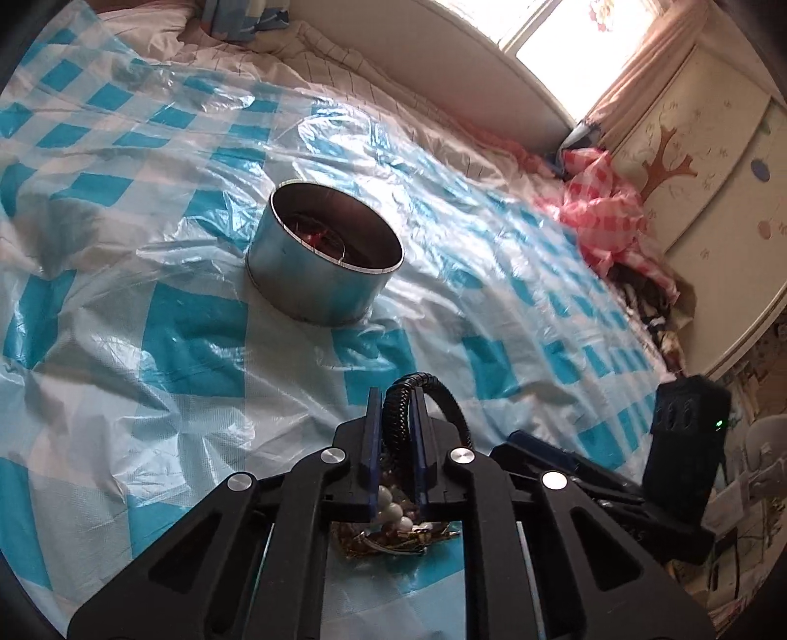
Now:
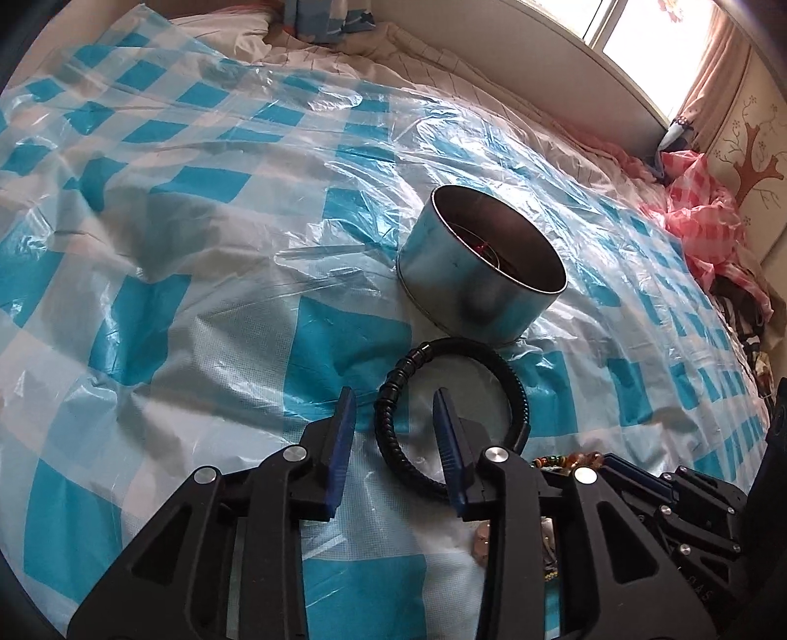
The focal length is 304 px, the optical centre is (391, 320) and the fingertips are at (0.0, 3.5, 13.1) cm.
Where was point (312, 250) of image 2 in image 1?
[169, 244]
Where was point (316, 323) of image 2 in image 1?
[167, 304]
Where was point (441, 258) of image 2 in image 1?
[273, 245]
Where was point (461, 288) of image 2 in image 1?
[290, 272]
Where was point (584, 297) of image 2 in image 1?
[438, 280]
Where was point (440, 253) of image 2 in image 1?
[272, 241]
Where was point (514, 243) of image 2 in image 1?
[361, 232]
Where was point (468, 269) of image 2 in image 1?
[295, 255]
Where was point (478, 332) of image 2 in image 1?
[313, 311]
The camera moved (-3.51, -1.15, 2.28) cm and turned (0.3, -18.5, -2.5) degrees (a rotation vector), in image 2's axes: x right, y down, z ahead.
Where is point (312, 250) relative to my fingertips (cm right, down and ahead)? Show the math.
Match in image 1: (169, 244)
Lens distortion: too large to triangulate
Estimated depth ~ 14.2 cm
Right of the camera ~ -3.9 cm
Down from the camera ~ -3.4 cm
From the fingertips = (right, down, depth) - fingertips = (-3.9, -3.4, 14.2) - (0.0, 3.5, 13.1) = (-3.9, -6.9, 1.1) cm
Between the fingers? no
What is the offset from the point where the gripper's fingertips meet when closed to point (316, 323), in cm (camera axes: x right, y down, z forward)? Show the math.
Match in image 1: (167, 304)
Lens distortion: too large to triangulate
Estimated depth ~ 12.9 cm
Right of the camera = (x - centre x) * depth / focal length = (316 - 391) * 12.9 / 304 = -3.2 cm
Down from the camera = (y - centre y) * depth / focal length = (323 - 320) * 12.9 / 304 = 0.1 cm
From the fingertips = (right, down, depth) - fingertips = (-3.2, 0.1, 12.9) - (0.0, 3.5, 13.1) = (-3.2, -3.4, -0.2) cm
Between the fingers? no
